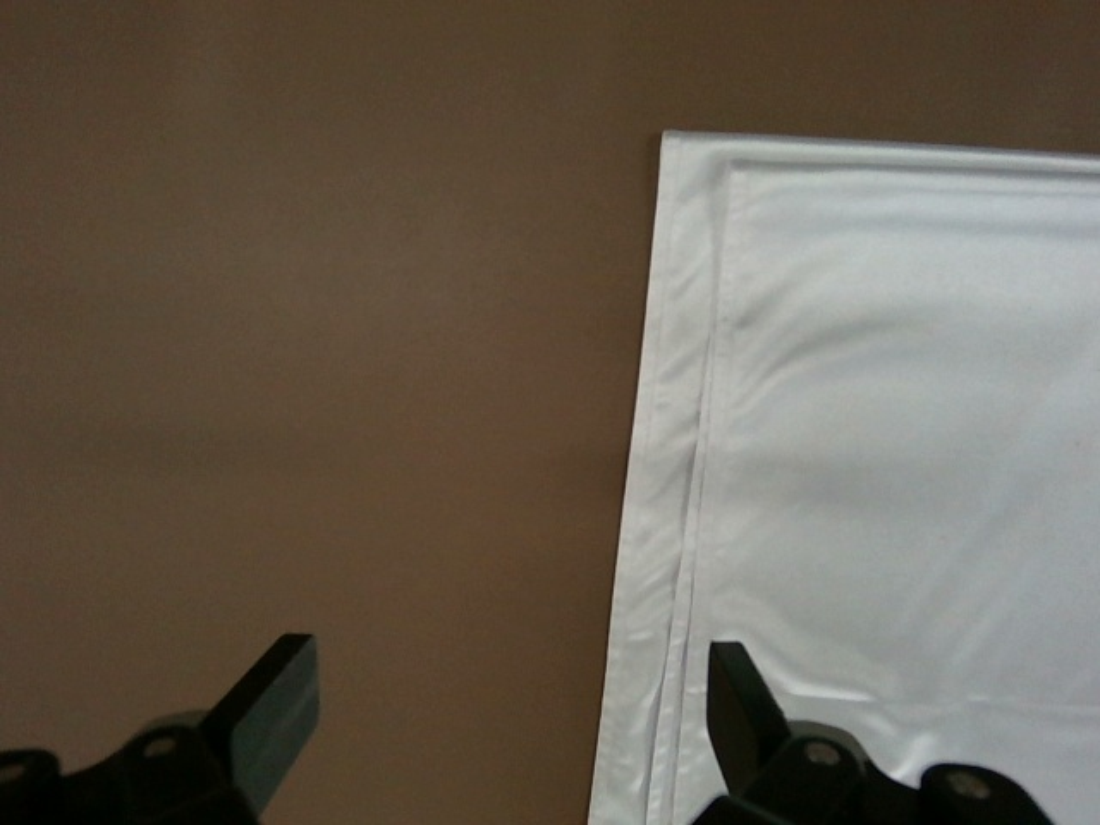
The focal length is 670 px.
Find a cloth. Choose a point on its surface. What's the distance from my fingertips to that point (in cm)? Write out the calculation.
Where the fingertips would meet: pixel (513, 671), depth: about 16.4 cm
Cloth: pixel (865, 473), depth: about 43.5 cm
Forward = object depth - fingertip depth = 43.5 - 16.4 = 27.1 cm
Right of the fingertips: about 21.4 cm
Down from the fingertips: about -2.7 cm
Total distance = sqrt(forward^2 + right^2 + down^2) = sqrt(27.1^2 + 21.4^2 + (-2.7)^2) = 34.6 cm
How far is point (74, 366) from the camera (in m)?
0.446
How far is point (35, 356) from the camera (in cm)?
44.6
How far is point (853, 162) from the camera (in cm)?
40.1
